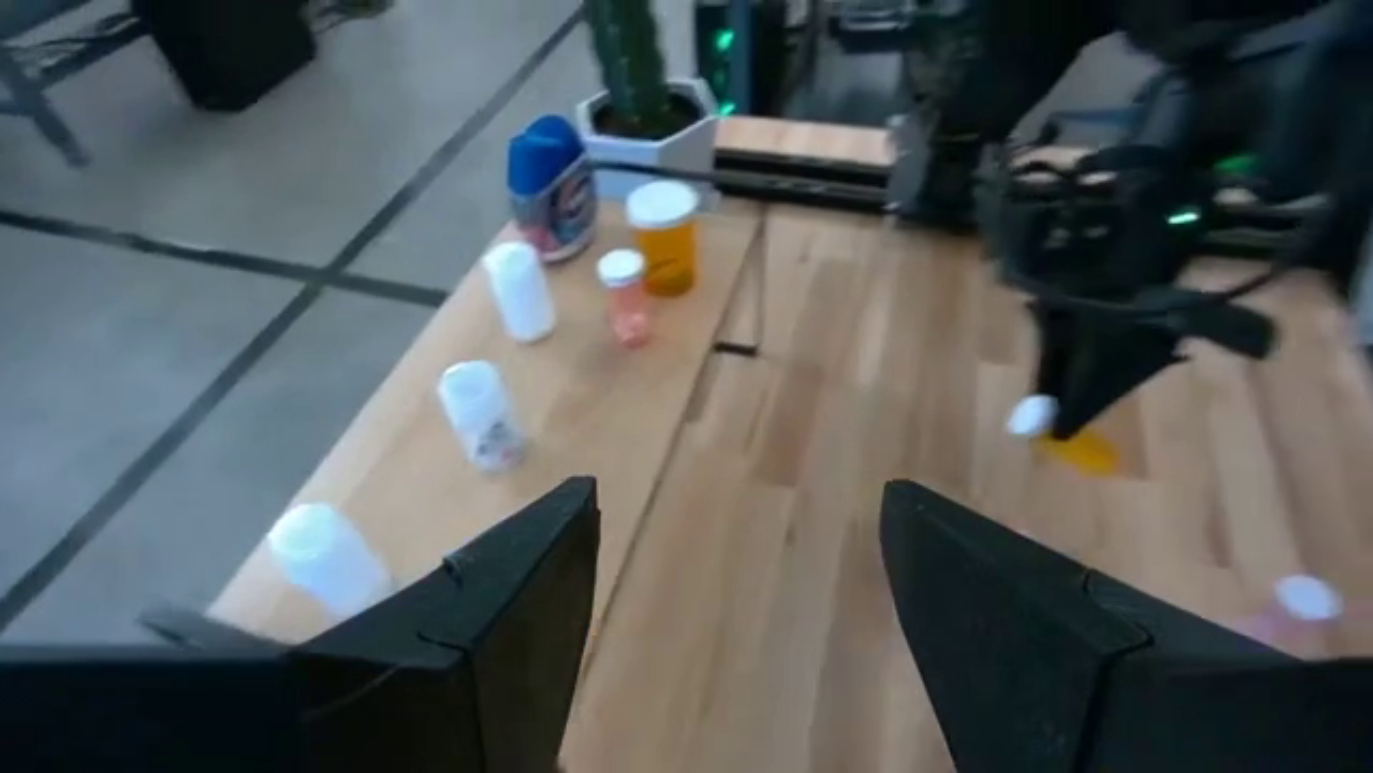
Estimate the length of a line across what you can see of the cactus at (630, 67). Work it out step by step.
Physical size ≈ 5.8 cm
Endpoints: (601, 74), (662, 60)
Size in the image = √((662 − 601)² + (74 − 60)²) = 63 px
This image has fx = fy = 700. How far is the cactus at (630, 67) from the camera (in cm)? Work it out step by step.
Distance = focal length × physical size / size in the image = 700 × 5.8 / 63 = 64.4 cm
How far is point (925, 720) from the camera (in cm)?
43.4
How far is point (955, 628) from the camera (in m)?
0.08
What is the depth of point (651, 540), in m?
0.53
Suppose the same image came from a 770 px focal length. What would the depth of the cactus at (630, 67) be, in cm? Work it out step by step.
Distance = focal length × physical size / size in the image = 770 × 5.8 / 63 = 70.9 cm
